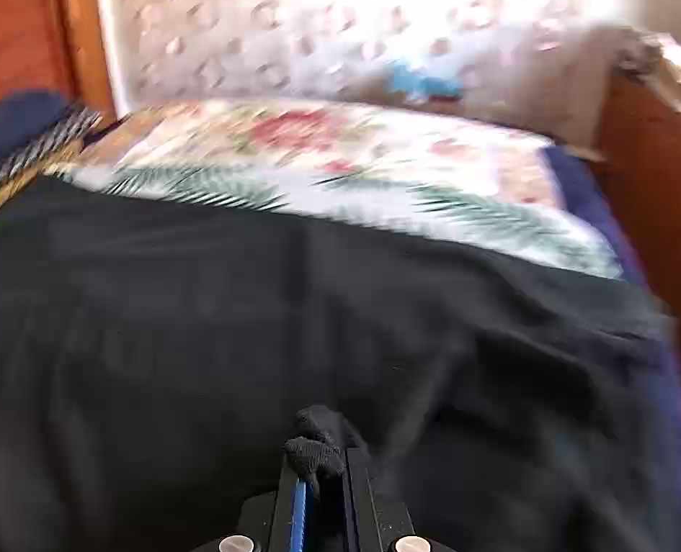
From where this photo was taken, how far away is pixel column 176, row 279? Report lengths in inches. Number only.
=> 9.7
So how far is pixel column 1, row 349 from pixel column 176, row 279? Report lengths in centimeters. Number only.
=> 11.7
